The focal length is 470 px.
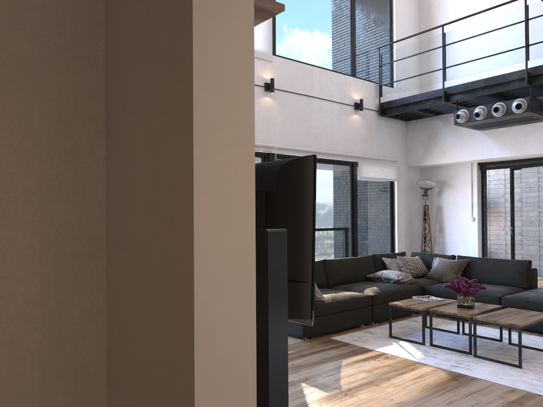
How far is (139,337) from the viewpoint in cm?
94

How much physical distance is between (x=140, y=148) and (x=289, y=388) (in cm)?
286

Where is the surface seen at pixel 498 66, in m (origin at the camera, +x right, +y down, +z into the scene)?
(2.86, -1.81, 5.91)

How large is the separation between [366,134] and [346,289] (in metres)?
2.63

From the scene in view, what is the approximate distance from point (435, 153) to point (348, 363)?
179 inches

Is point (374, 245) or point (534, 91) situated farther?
point (374, 245)

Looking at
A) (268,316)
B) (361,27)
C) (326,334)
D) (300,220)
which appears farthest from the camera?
(361,27)

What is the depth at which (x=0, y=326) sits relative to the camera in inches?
37.1

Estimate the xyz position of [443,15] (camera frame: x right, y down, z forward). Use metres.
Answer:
(2.83, -3.22, 7.74)

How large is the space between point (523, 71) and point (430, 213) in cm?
285

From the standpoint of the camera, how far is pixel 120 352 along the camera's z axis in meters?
1.01

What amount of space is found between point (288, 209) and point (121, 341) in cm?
122

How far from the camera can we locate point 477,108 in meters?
6.08

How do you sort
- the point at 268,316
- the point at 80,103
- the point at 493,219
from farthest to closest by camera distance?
the point at 493,219, the point at 268,316, the point at 80,103

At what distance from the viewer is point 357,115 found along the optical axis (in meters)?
7.04

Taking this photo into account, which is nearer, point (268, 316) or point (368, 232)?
point (268, 316)

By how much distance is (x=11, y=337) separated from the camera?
954 millimetres

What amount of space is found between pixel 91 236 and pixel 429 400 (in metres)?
2.82

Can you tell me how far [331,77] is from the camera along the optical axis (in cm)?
670

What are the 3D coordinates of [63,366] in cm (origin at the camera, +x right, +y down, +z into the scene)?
(-45, 34, 101)

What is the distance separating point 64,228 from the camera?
1.02 metres

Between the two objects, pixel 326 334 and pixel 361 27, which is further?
pixel 361 27

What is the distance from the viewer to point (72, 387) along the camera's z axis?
1.03 metres
